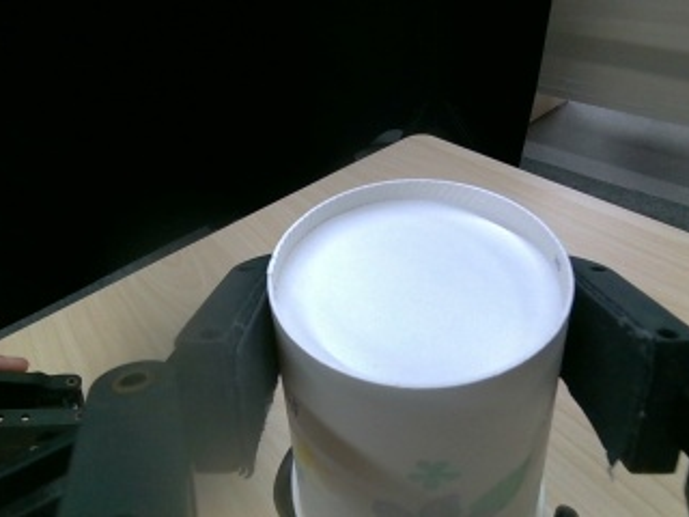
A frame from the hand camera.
**What's the distance to the cup seen at 420,324 from the camera position?**
Approximately 79 mm.

**What's the distance to the point at 634,397 from the camera position?**
Approximately 70 mm.

**What's the distance to the point at 375,244 from the camera position?**
Approximately 92 mm.

**What's the distance to the point at 442,485 from the camera position?**
Approximately 76 mm.

**What's the distance to the point at 679,485 from the camera position?**
Approximately 240 mm.

**What's the distance to the point at 539,115 from the camera position?**
Approximately 1973 mm.

